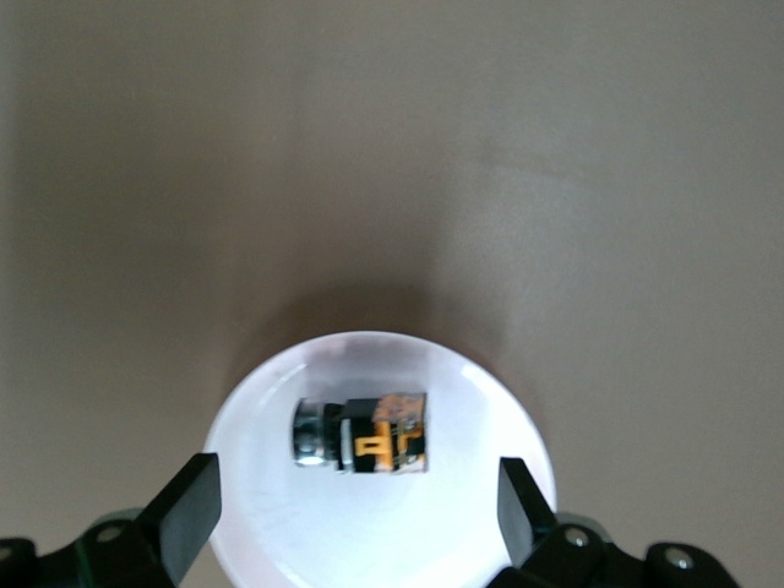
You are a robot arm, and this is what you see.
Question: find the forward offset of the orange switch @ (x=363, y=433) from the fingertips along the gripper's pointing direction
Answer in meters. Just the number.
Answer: 0.057

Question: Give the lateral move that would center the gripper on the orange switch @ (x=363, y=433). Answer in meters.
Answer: left: 0.004

